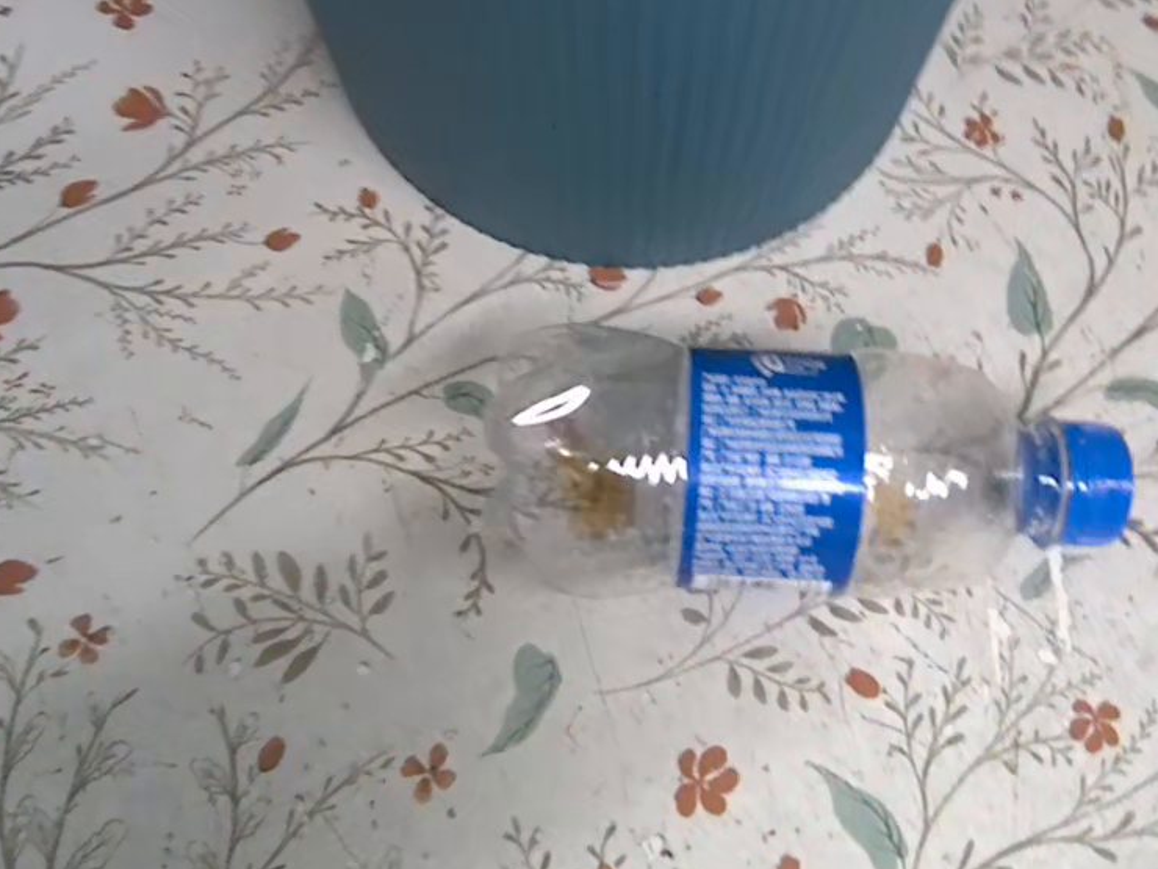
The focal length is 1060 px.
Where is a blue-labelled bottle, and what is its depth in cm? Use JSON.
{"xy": [692, 467], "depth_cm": 23.6}
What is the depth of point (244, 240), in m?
0.313
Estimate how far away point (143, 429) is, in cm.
28.7
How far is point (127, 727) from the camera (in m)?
0.258
